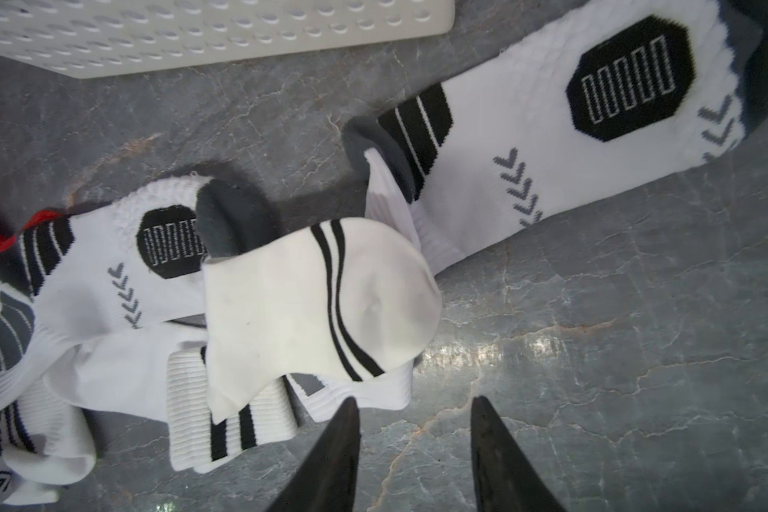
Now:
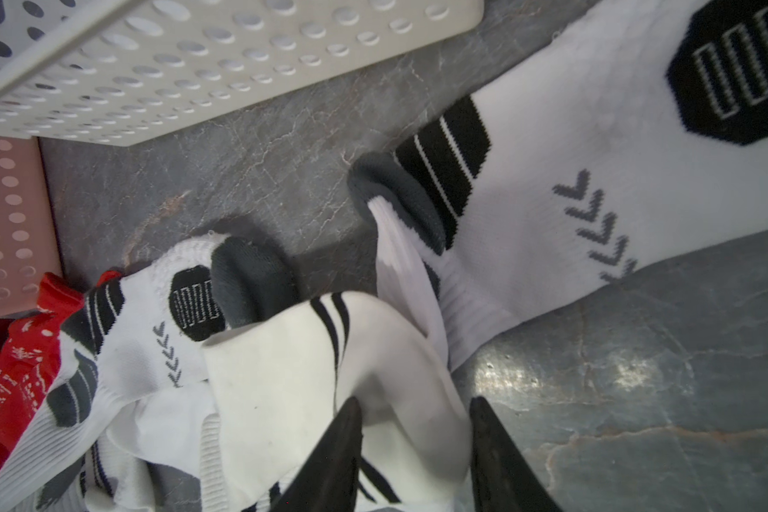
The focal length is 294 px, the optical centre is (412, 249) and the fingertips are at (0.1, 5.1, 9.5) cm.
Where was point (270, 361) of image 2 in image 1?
[267, 280]
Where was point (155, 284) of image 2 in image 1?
[116, 223]
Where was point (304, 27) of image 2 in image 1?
[318, 5]
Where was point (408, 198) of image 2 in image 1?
[391, 156]
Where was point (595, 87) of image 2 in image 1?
[524, 92]
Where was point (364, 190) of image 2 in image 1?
[361, 143]
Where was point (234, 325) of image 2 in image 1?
[218, 259]
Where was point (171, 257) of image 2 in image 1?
[143, 195]
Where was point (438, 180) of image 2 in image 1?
[412, 145]
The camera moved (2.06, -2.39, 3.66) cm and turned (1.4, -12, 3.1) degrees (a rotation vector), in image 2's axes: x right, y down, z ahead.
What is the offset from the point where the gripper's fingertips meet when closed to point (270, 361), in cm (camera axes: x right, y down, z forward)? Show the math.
Match in image 1: (267, 280)
Lens distortion: small
With the camera's turn undone = (267, 280) rotated by (-1.4, 12, -3.1) degrees = (339, 290)
Disparity in y = 290 - 361 = -71 px
Pixels from centre = 290 - 249 = 41 px
Depth = (focal length · move down - pixels from centre · move ahead) / disparity = (294 · (-2.39) - 41 · 3.66) / (-71) = (-702.66 - 150.06) / (-71) = -852.72 / (-71) = 12.0 cm
Right of the camera ≈ -5.8 cm
Down from the camera ≈ 4.3 cm
Offset = (right, down, depth) - fingertips = (-5.8, 4.3, 12.0) - (0.1, 5.1, 9.5) = (-5.9, -0.8, 2.5) cm
Would closing now pinch that exact spot? no
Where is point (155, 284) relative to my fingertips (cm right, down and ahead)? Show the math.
Match in image 1: (116, 223)
Lens distortion: small
With the camera's turn undone = (116, 223) rotated by (-1.4, 12, -3.1) degrees = (219, 246)
Disparity in x = 219 - 155 = 64 px
Pixels from centre = 219 - 412 = -193 px
Depth = (focal length · move right - pixels from centre · move ahead) / disparity = (294 · 2.06 - (-193) · 3.66) / 64 = (605.64 - (-706.38)) / 64 = 1312.02 / 64 = 20.5 cm
Right of the camera ≈ -18.0 cm
Down from the camera ≈ 2.3 cm
Offset = (right, down, depth) - fingertips = (-18.0, 2.3, 20.5) - (0.1, 5.1, 9.5) = (-18.1, -2.8, 11.0) cm
Would closing now pinch that exact spot? no
